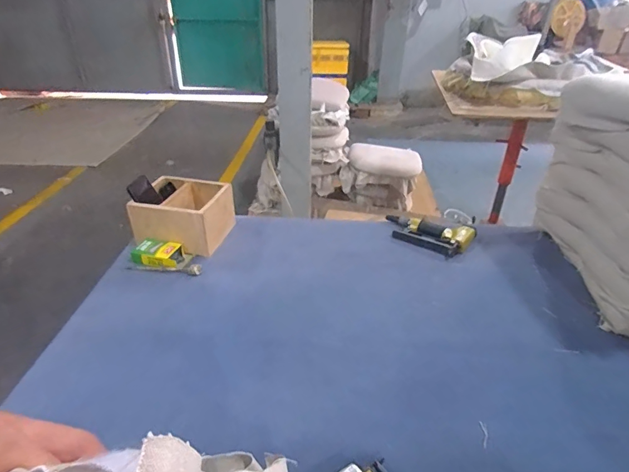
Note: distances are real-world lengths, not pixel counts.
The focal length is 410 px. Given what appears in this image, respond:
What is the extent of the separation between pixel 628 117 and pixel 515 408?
1.876 feet

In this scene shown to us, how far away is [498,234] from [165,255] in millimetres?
928

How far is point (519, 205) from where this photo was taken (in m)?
1.758

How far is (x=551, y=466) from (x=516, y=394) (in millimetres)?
130

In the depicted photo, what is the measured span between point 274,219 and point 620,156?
0.856 m

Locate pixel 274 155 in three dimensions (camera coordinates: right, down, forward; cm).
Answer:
(-16.5, -33.0, 169.7)

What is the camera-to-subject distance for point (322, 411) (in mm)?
716

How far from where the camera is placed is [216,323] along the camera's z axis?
0.868m

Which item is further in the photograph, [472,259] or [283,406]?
[472,259]

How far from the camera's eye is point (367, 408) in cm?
72.4

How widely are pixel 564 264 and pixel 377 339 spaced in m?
0.559

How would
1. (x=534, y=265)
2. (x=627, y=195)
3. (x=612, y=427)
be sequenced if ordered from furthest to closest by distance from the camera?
(x=534, y=265) → (x=627, y=195) → (x=612, y=427)

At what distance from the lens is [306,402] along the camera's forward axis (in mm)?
729

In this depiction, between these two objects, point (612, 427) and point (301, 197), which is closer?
point (612, 427)

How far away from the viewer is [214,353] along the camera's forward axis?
0.796 meters

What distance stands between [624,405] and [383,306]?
0.451 m

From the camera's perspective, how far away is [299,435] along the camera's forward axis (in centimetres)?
67.0

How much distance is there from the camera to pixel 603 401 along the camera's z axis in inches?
28.70

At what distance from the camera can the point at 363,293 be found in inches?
38.70

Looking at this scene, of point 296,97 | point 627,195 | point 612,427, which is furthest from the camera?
point 296,97

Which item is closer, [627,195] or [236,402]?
[236,402]

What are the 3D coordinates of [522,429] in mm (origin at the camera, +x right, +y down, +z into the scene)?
(339, 316, 683)

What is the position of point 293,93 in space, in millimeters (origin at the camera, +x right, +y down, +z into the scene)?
(-84, -553, 1622)
